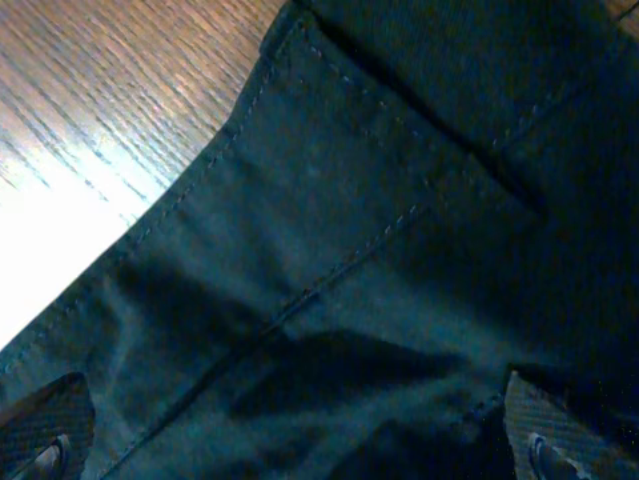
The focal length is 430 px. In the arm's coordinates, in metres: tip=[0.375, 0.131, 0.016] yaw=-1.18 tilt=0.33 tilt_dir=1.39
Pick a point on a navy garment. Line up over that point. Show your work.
Navy garment: at (438, 220)
Spot straight below the gripper: (324, 343)
Error right in the image ≈ 0.027 m
Error up in the image ≈ 0.036 m
Image right, in the arm's axes = (cos(yaw), sin(yaw)) = (cos(-1.18), sin(-1.18)) = (0.381, -0.925)
Image up, in the arm's axes = (-sin(yaw), cos(yaw)) = (0.925, 0.381)
Move = error right × image right + error up × image up = 0.027 × (0.381, -0.925) + 0.036 × (0.925, 0.381) = (0.044, -0.011) m
New position = tip + move = (0.375, 0.131) + (0.044, -0.011) = (0.419, 0.120) m
Distance to move = √(0.044² + (-0.011)²) = 0.045 m
Lined up before moving (within 0.02 m)? 0.045 ≥ 0.02, so no
